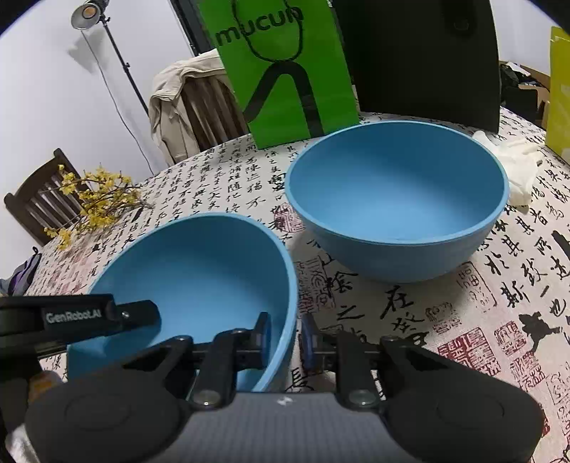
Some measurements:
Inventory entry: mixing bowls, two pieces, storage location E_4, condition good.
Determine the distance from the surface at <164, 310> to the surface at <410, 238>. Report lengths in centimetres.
19.3 cm
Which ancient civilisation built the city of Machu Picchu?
The Inca civilisation
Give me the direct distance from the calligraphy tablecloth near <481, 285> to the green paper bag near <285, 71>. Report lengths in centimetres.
35.7 cm
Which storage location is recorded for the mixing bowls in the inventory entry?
E_4
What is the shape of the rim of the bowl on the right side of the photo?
Round
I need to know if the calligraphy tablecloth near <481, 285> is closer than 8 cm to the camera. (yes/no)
No
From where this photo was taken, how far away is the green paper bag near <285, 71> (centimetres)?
31.2 cm
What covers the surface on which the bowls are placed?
A patterned cloth covers the surface.
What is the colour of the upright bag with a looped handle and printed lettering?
Bright green
